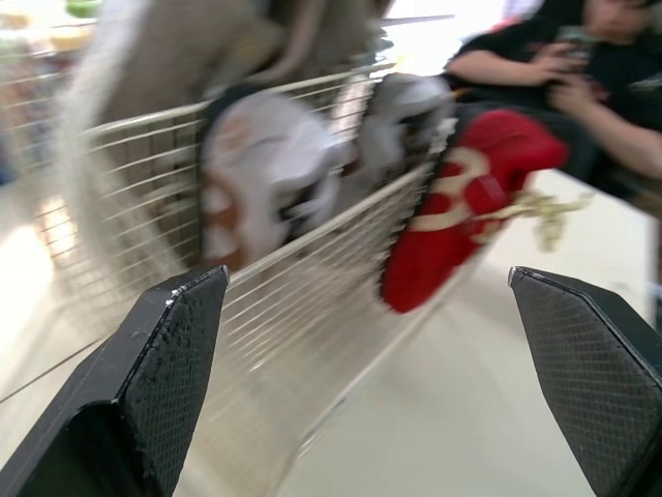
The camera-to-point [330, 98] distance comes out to 0.289 meters.
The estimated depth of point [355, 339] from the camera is 0.341 meters.
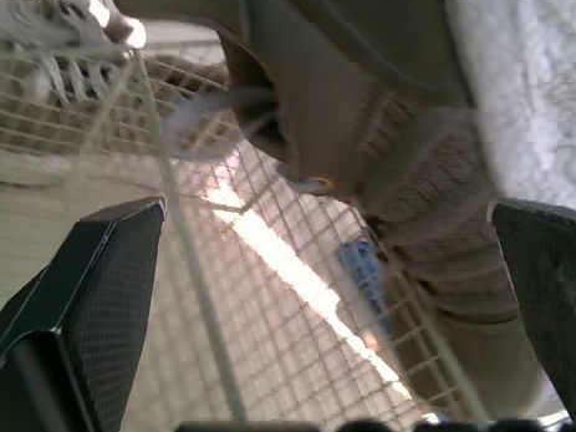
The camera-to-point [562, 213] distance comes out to 0.085 meters.
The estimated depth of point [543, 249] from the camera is 0.085 meters.
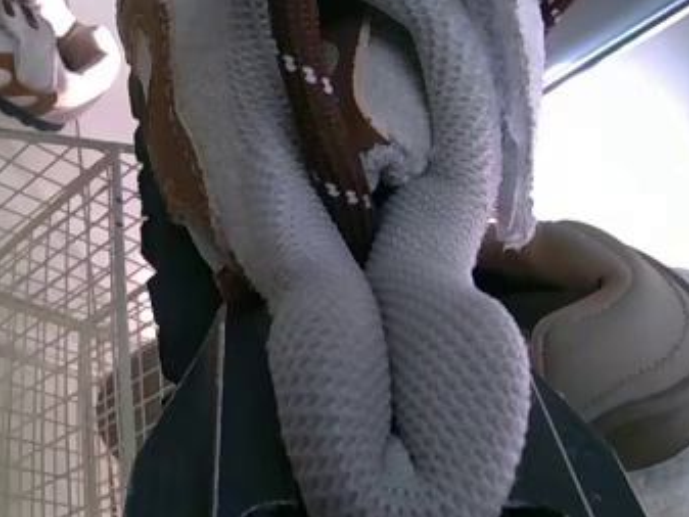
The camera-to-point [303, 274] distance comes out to 0.066 meters.
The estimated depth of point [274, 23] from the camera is 0.070 meters.
